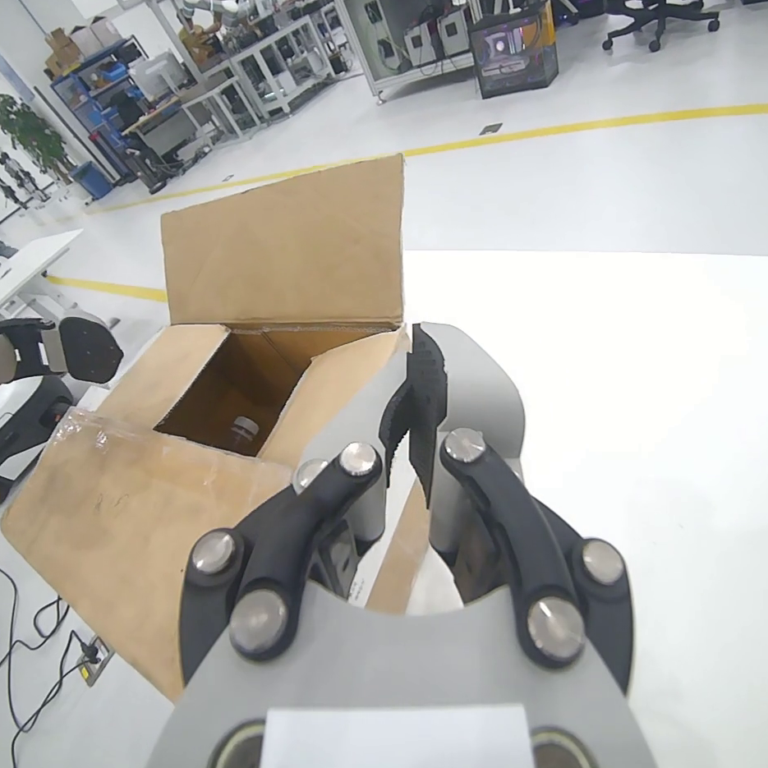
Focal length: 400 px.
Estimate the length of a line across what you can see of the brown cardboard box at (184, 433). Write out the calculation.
Actual span ~ 34.3 cm
Endpoints: (72, 606), (362, 161)
Span in the image = sqrt((362 - 72)**2 + (606 - 161)**2) = 531 px
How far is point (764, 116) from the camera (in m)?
1.495
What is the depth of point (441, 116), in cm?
272.6
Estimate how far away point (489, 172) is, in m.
1.989
